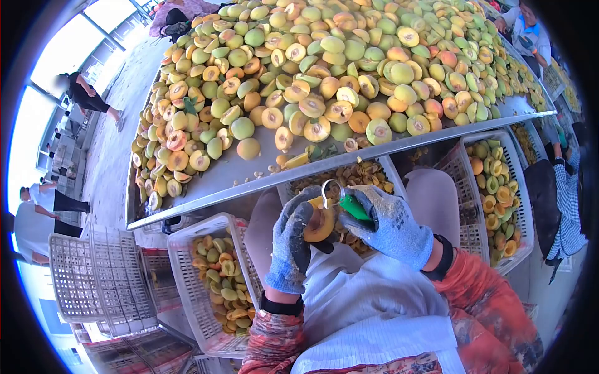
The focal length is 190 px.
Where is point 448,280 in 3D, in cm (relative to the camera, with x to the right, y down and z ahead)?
(20.8, 12.5, 18.9)

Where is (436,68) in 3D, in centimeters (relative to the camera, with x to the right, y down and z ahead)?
(40.8, -37.3, 37.9)

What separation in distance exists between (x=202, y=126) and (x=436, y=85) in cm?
71.6

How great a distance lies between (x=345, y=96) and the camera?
0.405 m

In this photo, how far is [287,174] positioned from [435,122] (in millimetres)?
392

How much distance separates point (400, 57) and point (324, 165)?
0.390 meters

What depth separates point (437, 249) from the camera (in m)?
0.202

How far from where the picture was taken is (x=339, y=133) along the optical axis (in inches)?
16.97

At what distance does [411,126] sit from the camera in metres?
0.388

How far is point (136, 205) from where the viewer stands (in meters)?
0.583

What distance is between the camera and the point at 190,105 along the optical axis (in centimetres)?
47.5

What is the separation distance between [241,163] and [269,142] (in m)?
0.095

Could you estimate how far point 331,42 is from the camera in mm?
382

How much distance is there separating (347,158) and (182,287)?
0.773 meters

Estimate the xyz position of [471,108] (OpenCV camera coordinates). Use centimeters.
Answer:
(47.5, -23.3, 33.3)

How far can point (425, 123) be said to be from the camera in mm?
379

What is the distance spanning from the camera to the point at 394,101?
0.400m
